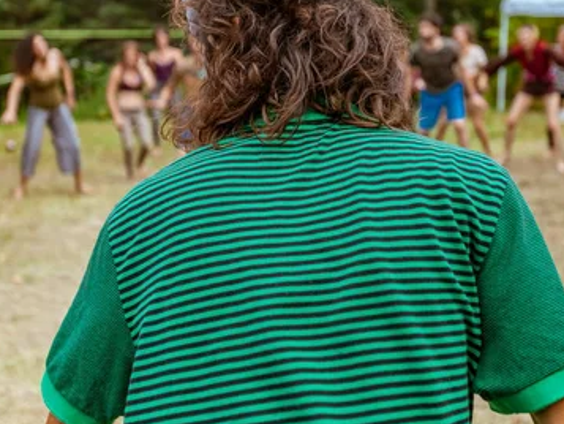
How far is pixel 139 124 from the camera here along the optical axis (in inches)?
533

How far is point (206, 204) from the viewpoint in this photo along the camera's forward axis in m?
1.49

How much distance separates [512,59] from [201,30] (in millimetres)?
12808

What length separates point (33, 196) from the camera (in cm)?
1251

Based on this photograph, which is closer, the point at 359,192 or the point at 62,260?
the point at 359,192

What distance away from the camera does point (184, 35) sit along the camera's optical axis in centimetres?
187

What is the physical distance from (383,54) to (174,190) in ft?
1.34

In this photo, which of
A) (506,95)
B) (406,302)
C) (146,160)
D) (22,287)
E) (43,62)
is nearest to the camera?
(406,302)

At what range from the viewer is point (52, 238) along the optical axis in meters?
9.85

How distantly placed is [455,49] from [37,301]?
23.5ft

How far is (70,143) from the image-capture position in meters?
12.2

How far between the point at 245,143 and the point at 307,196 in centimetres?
16

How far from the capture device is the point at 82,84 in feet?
84.4

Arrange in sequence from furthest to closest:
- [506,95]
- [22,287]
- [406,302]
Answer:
[506,95] → [22,287] → [406,302]

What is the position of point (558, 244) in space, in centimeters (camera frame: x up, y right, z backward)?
(-29, 246, -893)

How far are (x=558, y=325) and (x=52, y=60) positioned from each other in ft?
36.8

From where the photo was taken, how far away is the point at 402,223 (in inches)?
56.1

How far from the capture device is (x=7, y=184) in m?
13.7

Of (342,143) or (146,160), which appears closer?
(342,143)

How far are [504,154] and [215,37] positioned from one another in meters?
13.4

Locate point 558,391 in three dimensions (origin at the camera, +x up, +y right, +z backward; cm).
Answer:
(-26, 41, -149)

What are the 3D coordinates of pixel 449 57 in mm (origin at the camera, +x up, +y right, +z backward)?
(1954, 2125, -12728)
